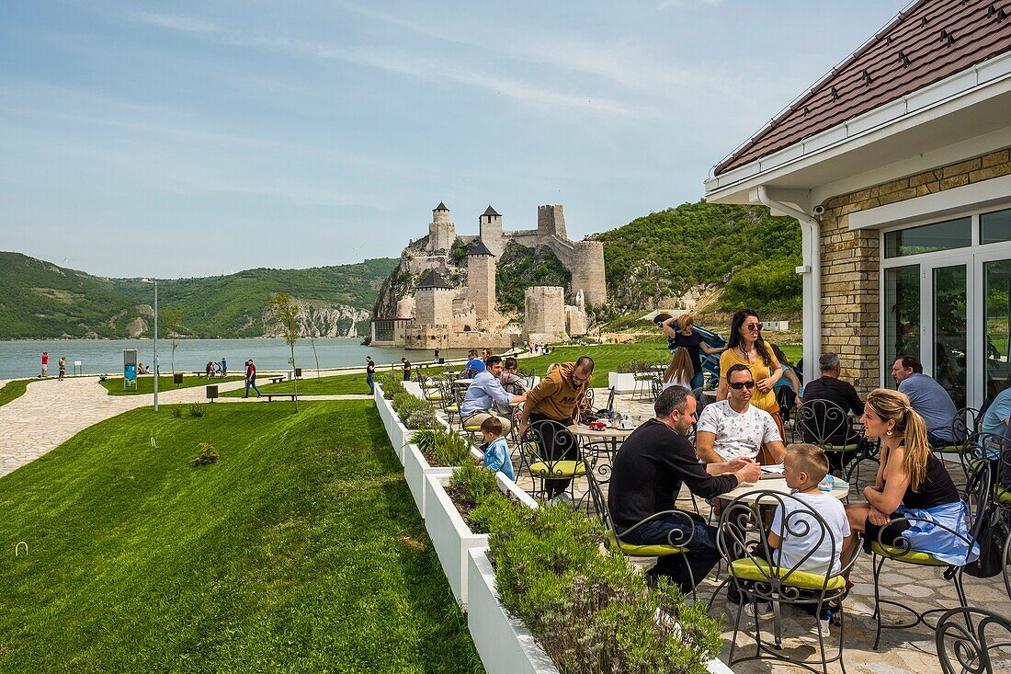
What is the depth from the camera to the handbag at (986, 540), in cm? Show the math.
Edge pixels: (1006, 507), (979, 578)
Physical size parallel to the image plane ≈ 40.8 cm
Size in pixels = √((1006 - 979)² + (578 - 507)²) = 76 px
Focal length ≈ 730 px
Distance = focal length × physical size / size in pixels = 730 × 40.8 / 76 = 391.9 cm
